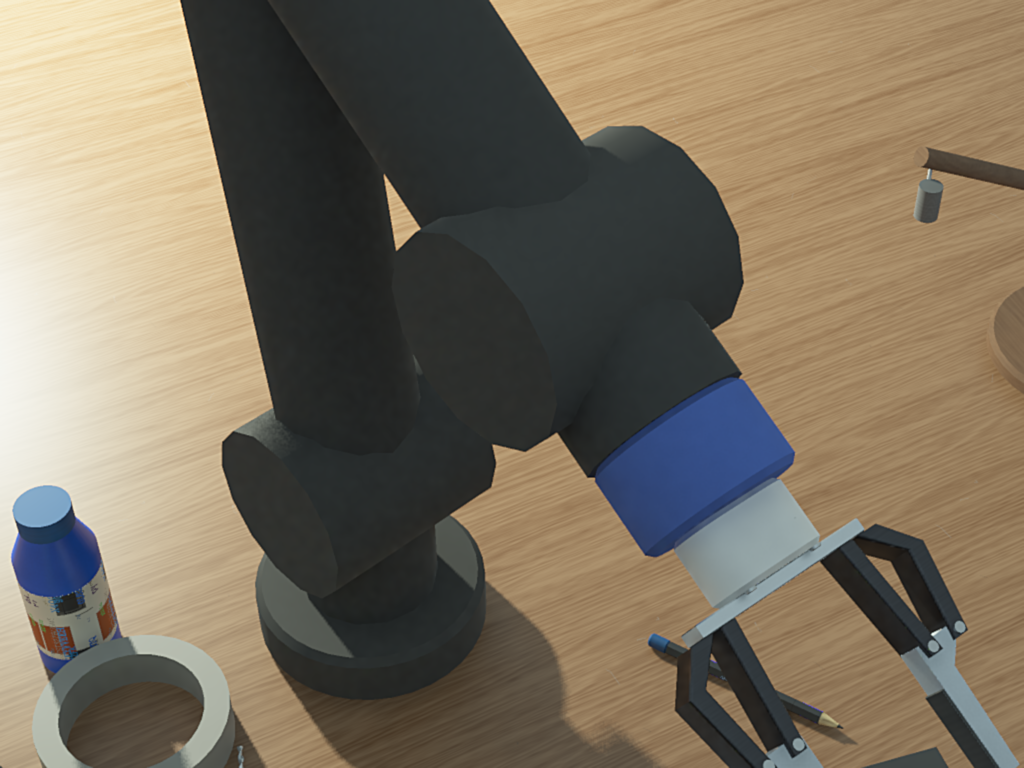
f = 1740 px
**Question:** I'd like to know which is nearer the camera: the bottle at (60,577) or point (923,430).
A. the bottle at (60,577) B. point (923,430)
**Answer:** A. the bottle at (60,577)

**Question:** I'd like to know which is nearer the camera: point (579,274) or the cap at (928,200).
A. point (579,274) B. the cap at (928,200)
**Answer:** A. point (579,274)

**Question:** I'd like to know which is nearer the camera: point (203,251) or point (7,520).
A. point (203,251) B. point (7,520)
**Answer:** B. point (7,520)

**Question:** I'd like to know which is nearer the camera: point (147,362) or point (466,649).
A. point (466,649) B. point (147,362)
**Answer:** A. point (466,649)

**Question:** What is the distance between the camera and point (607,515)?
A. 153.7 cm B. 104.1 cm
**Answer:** B. 104.1 cm

